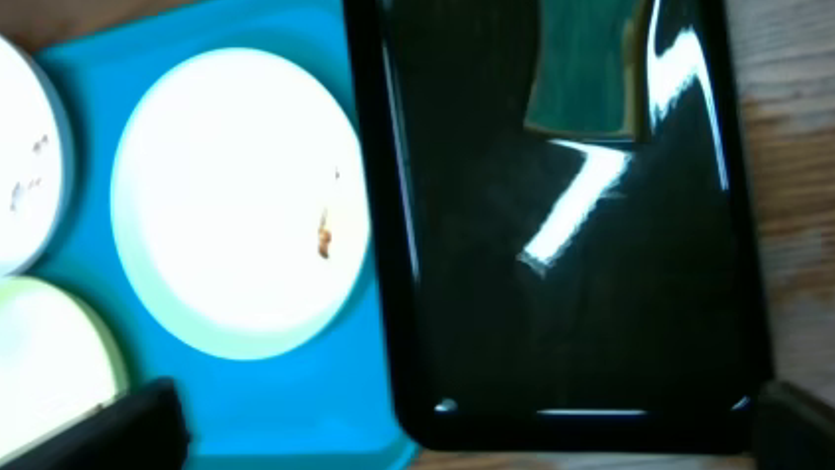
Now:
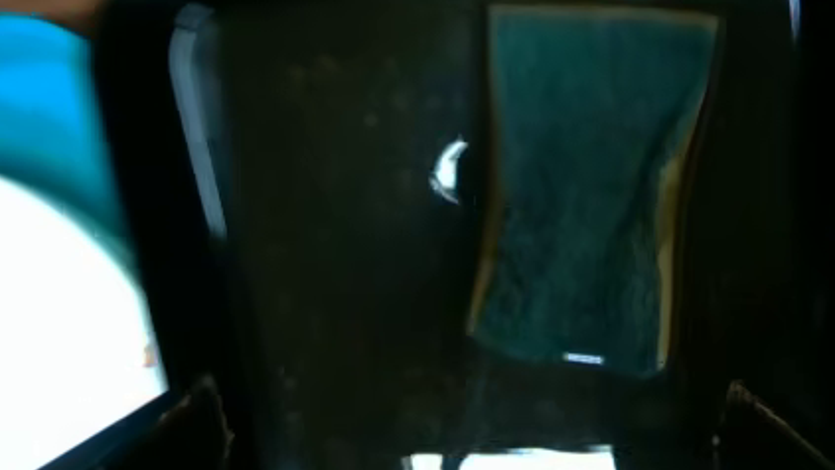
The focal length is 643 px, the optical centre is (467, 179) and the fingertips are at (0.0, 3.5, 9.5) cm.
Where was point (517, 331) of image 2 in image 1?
[548, 111]
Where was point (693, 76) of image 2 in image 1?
out of view
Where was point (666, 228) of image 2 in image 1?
[627, 55]
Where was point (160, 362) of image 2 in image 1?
[361, 153]
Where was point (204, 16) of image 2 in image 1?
out of view
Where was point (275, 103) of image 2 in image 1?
[429, 18]
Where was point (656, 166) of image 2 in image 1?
[620, 22]
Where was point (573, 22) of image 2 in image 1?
out of view
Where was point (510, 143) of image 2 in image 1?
[546, 15]
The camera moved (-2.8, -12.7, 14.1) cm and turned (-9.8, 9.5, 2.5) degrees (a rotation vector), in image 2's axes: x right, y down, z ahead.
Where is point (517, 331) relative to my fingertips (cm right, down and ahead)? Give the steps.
Match in image 1: (548, 111)
Lens distortion: small
Without the rotation = (548, 111) rotated by (9.8, -9.5, -2.5) degrees = (436, -4)
Disparity in y = -4 - 331 = -335 px
Pixels from centre = -4 - 179 = -183 px
Depth = (focal length · move down - pixels from centre · move ahead) / disparity = (643 · (-12.7) - (-183) · 14.1) / (-335) = (-8166.1 - (-2580.3)) / (-335) = -5585.8 / (-335) = 16.7 cm
Right of the camera = (x - centre x) · depth / focal length = (517 - 467) · 16.7 / 643 = 1.3 cm
Down from the camera = (y - centre y) · depth / focal length = (331 - 179) · 16.7 / 643 = 3.9 cm
Offset = (right, down, depth) - fingertips = (1.3, 3.9, 16.7) - (0.0, 3.5, 9.5) = (1.3, 0.4, 7.2) cm
Between the fingers? no
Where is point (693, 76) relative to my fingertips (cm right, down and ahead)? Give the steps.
Match in image 1: out of view, so can't triangulate
Depth ≈ 15.0 cm
Right of the camera = (x - centre x) · depth / focal length = (693 - 467) · 15.0 / 643 = 5.3 cm
Down from the camera = (y - centre y) · depth / focal length = (76 - 179) · 15.0 / 643 = -2.4 cm
Offset = (right, down, depth) - fingertips = (5.3, -2.4, 15.0) - (0.0, 3.5, 9.5) = (5.3, -5.9, 5.5) cm
Between the fingers? no
